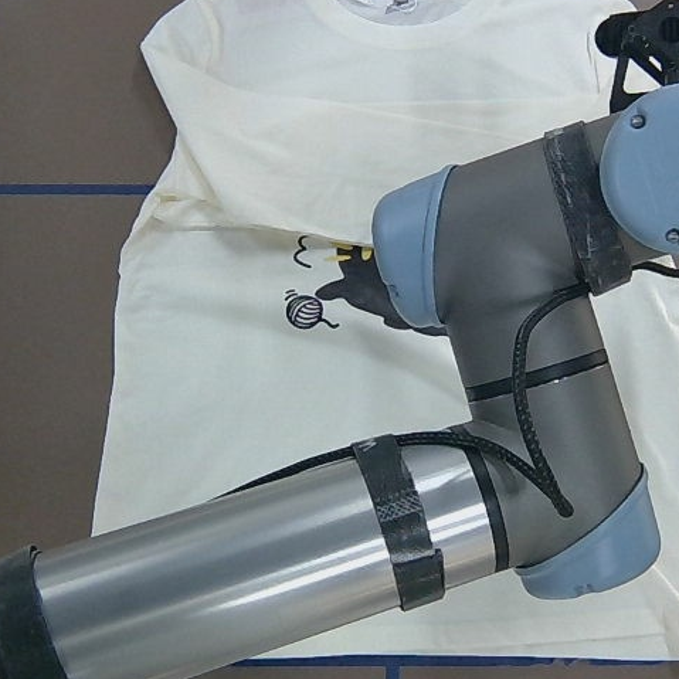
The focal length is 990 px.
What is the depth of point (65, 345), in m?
0.847
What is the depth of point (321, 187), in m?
0.893
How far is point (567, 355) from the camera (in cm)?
47.5
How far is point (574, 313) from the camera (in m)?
0.479
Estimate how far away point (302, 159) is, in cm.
90.1
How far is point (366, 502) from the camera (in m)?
0.457
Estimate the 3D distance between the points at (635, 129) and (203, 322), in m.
0.509
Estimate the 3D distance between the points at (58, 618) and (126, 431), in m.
0.404
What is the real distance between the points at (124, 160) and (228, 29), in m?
0.168
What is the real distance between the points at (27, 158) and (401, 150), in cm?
34.1
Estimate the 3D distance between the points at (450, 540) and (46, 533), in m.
0.460
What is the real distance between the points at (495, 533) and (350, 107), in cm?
55.8
